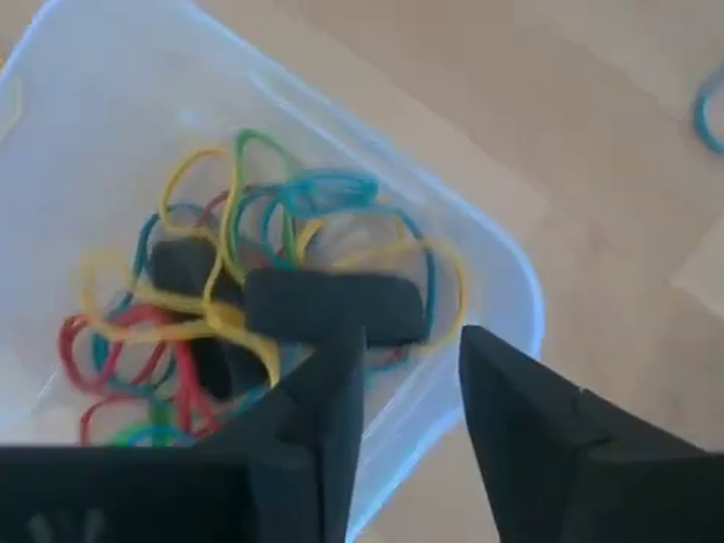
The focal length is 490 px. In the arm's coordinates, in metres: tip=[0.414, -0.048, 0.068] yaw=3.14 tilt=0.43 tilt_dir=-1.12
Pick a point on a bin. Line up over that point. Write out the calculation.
Bin: at (490, 285)
Going straight down, the gripper lands at: (432, 331)
Gap right in the image ≈ 0.020 m
Gap up in the image ≈ 0.015 m
Image right, in the arm's axes = (cos(yaw), sin(yaw)) = (cos(3.14), sin(3.14)) = (-1.000, 0.002)
Image up, in the arm's axes = (-sin(yaw), cos(yaw)) = (-0.002, -1.000)
Move = gap right × image right + gap up × image up = 0.020 × (-1.000, 0.002) + 0.015 × (-0.002, -1.000) = (-0.020, -0.015) m
Goal = tip + move = (0.414, -0.048) + (-0.020, -0.015) = (0.394, -0.063) m
Length of the move = √((-0.020)² + (-0.015)²) = 0.025 m
Already lined up (within 0.02 m)? 0.025 ≥ 0.02, so no
